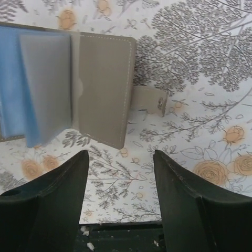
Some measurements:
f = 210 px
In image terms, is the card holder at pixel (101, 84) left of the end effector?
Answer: Yes.
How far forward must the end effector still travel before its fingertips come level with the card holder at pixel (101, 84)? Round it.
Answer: 3 inches forward.
